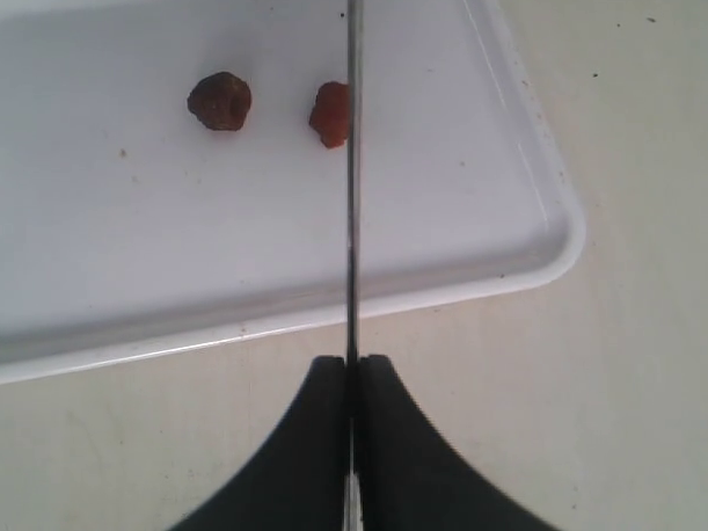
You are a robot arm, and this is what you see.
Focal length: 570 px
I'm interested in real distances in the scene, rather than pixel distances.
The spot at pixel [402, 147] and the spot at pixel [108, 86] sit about 0.13 metres from each other.
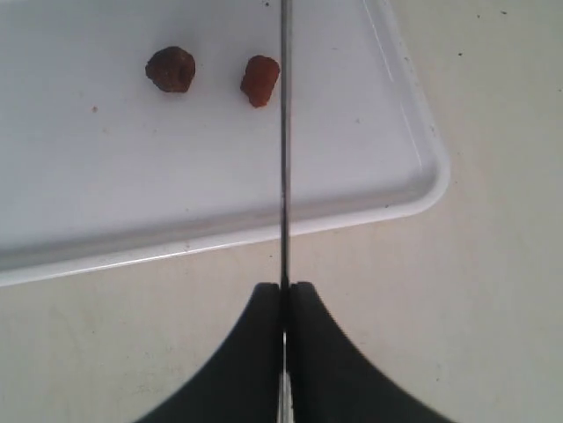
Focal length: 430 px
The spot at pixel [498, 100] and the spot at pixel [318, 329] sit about 0.23 metres from each other.
